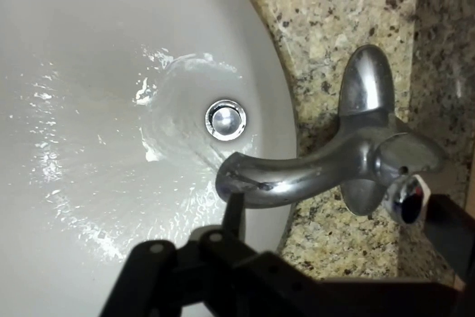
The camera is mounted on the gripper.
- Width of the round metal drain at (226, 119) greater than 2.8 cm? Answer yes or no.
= yes
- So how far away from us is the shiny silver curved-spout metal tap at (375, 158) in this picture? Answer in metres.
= 0.247
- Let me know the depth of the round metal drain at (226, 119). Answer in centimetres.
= 43.0
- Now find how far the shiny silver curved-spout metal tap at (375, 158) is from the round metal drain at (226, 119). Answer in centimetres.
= 23.5
